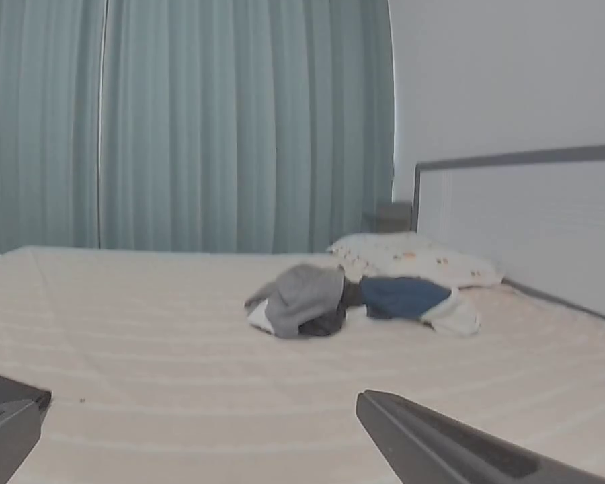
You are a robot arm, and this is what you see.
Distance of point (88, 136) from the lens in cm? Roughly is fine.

162cm

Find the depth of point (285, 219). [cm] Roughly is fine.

196cm

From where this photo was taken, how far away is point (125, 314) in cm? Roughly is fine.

72cm

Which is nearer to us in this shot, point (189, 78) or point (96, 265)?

point (96, 265)

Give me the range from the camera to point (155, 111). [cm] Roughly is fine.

170cm

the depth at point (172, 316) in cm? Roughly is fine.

75cm

